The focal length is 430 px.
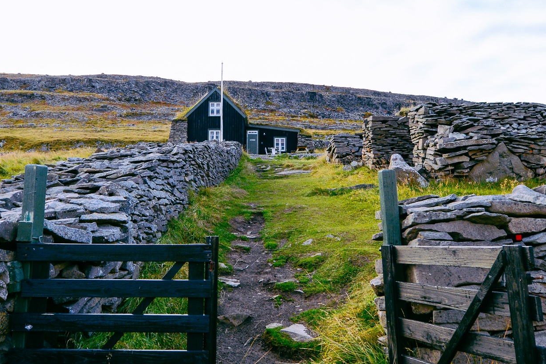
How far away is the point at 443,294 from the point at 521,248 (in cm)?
93

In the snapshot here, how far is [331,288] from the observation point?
6.76m

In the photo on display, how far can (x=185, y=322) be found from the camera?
382cm

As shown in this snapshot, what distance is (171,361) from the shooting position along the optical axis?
3.81m

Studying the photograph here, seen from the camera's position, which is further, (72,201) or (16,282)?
(72,201)

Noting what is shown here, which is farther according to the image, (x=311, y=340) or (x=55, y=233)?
(x=311, y=340)

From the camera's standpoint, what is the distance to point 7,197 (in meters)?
5.25

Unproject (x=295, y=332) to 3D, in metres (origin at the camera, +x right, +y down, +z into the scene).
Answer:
(0.29, 2.00, 5.71)

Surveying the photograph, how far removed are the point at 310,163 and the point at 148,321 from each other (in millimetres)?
21827

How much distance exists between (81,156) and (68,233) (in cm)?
1362

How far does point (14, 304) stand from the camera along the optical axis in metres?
3.85

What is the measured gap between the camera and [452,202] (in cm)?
515

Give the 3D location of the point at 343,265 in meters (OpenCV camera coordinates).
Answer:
(1.17, 1.40, 7.23)

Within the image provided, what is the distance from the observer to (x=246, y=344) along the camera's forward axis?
5.60 metres

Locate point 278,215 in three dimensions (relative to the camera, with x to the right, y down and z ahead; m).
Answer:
(0.13, 0.93, 11.98)

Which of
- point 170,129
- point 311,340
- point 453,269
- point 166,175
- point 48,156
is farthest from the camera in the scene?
point 170,129

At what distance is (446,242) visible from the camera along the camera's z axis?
4.76 m

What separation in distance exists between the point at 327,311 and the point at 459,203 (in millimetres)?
2358

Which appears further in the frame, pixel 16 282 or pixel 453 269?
pixel 453 269

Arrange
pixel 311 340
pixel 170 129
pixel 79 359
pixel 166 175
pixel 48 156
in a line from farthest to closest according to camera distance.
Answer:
pixel 170 129
pixel 48 156
pixel 166 175
pixel 311 340
pixel 79 359

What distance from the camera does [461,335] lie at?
347 centimetres

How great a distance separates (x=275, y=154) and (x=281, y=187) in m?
17.3

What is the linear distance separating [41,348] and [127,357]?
81 centimetres
